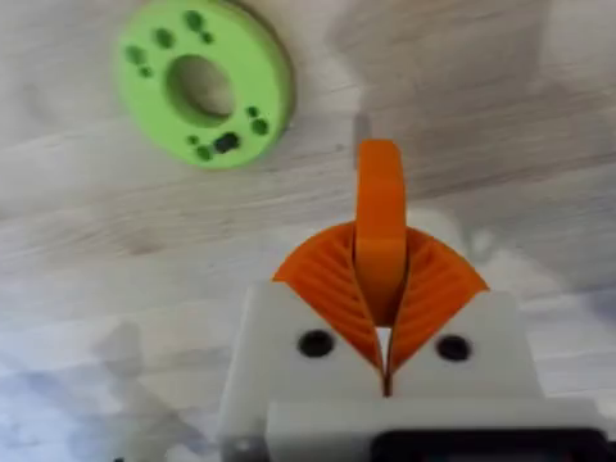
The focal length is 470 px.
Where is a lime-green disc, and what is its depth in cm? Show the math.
Location: (205, 30)
Opposite edges: (118, 84), (291, 84)
Span in pixels = 291 − 118 = 173 px
Actual span ≈ 9.0 cm
Distance = focal length × actual span ÷ span in pixels = 470 × 9.0 ÷ 173 = 24.5 cm
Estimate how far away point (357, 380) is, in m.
0.110
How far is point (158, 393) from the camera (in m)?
0.398
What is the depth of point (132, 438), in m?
0.433
